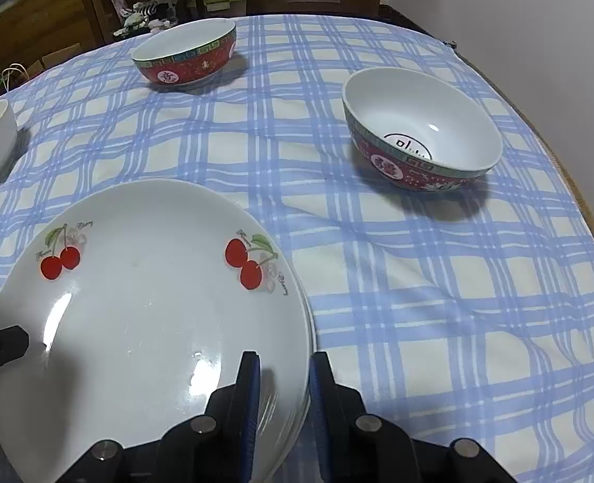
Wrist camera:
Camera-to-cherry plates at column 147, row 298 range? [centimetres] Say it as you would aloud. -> sixteen centimetres
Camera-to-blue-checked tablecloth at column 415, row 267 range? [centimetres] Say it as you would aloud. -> eighteen centimetres
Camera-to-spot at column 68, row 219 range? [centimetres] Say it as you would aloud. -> sixteen centimetres
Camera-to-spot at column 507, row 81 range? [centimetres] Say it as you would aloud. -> ninety-seven centimetres
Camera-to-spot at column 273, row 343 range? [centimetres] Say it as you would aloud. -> thirteen centimetres
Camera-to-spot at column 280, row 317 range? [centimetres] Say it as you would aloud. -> thirteen centimetres
